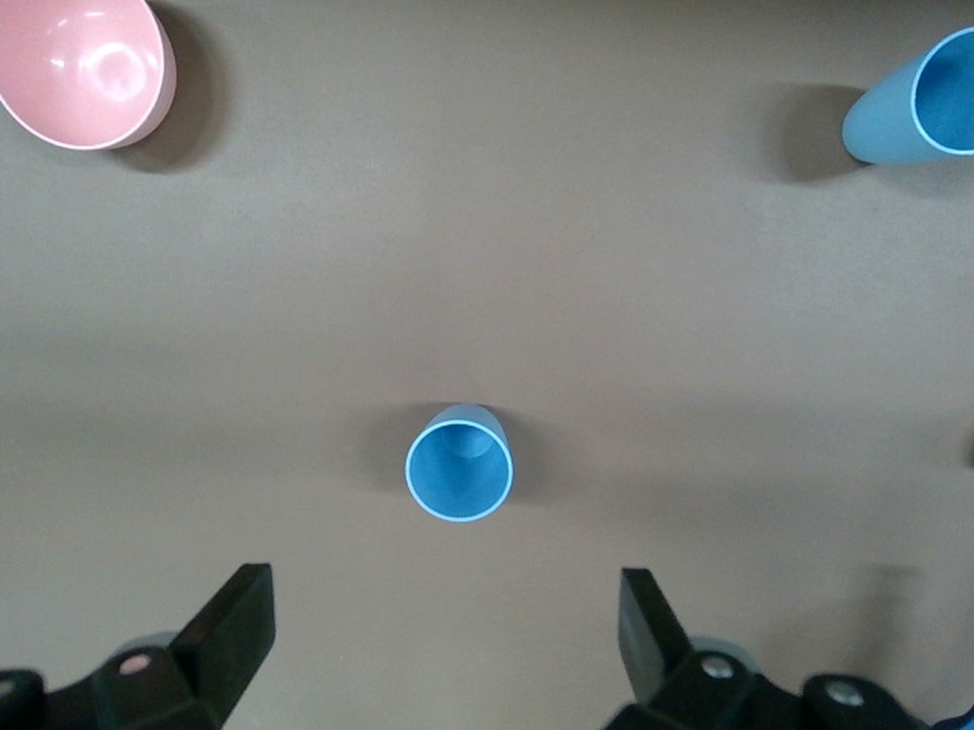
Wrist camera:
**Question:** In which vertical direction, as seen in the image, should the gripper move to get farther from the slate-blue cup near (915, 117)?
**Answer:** Down

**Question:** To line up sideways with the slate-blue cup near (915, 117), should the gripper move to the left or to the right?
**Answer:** Right

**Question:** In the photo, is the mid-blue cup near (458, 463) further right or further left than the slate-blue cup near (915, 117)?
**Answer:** Left

